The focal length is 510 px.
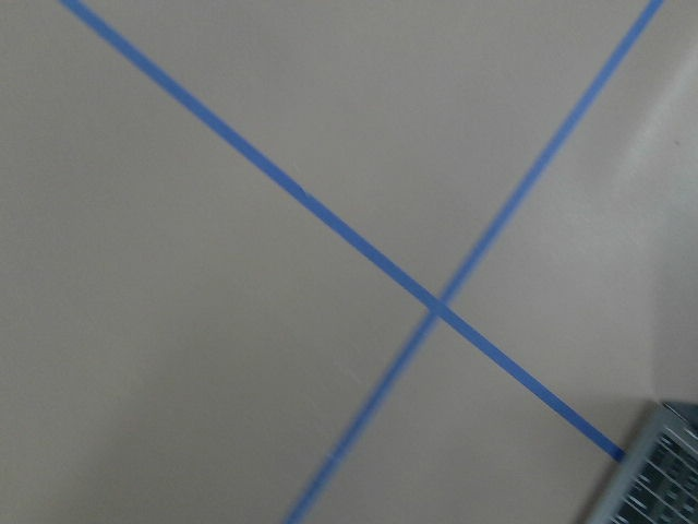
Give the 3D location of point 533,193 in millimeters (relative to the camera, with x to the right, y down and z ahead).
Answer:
(150, -57, 411)

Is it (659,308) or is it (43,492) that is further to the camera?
(659,308)

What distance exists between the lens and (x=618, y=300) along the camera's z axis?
1.404 feet

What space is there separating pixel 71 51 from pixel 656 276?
1.604 ft

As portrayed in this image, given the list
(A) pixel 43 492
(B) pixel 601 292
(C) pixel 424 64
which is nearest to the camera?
(A) pixel 43 492

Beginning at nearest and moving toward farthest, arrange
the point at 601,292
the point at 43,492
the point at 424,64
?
the point at 43,492 < the point at 424,64 < the point at 601,292

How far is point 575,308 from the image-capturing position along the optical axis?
0.419m

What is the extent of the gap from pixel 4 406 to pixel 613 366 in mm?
460

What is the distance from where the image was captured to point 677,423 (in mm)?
428

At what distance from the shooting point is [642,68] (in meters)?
0.433

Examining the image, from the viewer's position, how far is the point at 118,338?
34.8 cm

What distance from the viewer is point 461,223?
0.399m

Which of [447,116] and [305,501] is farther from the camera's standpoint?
[447,116]

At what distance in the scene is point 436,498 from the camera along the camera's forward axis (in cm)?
39.4

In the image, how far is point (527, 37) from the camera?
1.347 ft

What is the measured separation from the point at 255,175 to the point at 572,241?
0.858 feet

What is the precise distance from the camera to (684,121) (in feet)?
1.451

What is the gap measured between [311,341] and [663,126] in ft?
1.163

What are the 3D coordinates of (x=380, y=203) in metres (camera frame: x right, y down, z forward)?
(0.024, -0.046, 0.385)

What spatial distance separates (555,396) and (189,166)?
0.338m

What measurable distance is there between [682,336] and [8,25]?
57.3 centimetres

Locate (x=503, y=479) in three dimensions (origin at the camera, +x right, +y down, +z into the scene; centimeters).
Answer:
(12.4, 17.3, 40.5)

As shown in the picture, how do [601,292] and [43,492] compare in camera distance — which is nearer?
[43,492]
